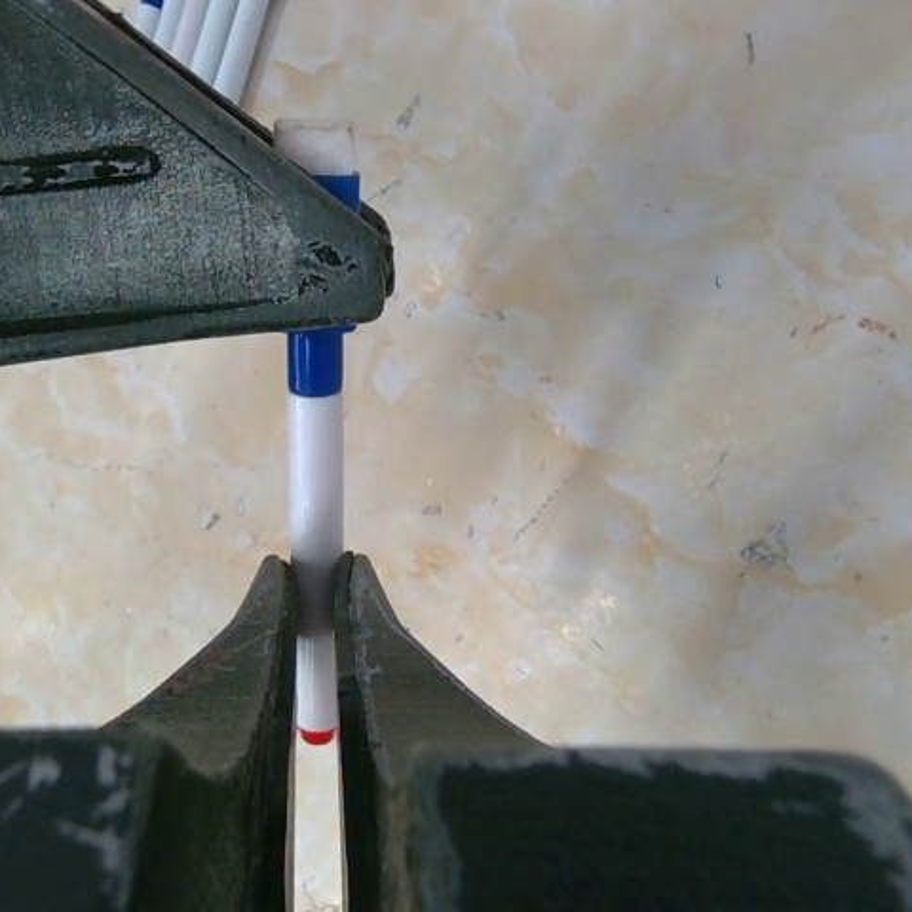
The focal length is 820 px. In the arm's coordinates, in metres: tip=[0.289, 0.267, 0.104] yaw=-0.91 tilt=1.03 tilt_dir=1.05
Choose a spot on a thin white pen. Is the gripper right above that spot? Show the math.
Thin white pen: at (314, 477)
Spot straight below the gripper: (504, 550)
Offset right in the picture ≈ 0.008 m (measured parallel to the ground, though from here the point appears left of the landing spot)
Offset up in the picture ≈ 0.018 m
Picture right, in the arm's axes = (cos(yaw), sin(yaw)) = (cos(-0.91), sin(-0.91)) = (0.614, -0.790)
Picture up, in the arm's axes = (-sin(yaw), cos(yaw)) = (0.790, 0.614)
Move = offset right × picture right + offset up × picture up = 0.008 × (0.614, -0.790) + 0.018 × (0.790, 0.614) = (0.019, 0.005) m
Target = tip + move = (0.289, 0.267) + (0.019, 0.005) = (0.308, 0.272) m
Length of the move = √(0.019² + 0.005²) = 0.01965 m
Lined up (within 0.02 m)? 0.01965 < 0.02, so yes
